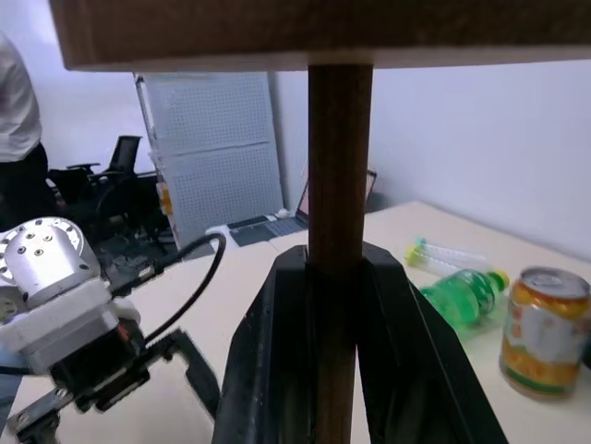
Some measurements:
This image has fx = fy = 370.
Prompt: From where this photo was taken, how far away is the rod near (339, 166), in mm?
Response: 72

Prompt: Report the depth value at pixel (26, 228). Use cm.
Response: 23.9

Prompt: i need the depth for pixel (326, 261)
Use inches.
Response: 3.1

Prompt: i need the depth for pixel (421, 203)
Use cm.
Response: 84.0

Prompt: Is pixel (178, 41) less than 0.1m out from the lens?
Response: Yes.

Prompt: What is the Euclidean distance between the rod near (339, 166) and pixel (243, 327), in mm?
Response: 36

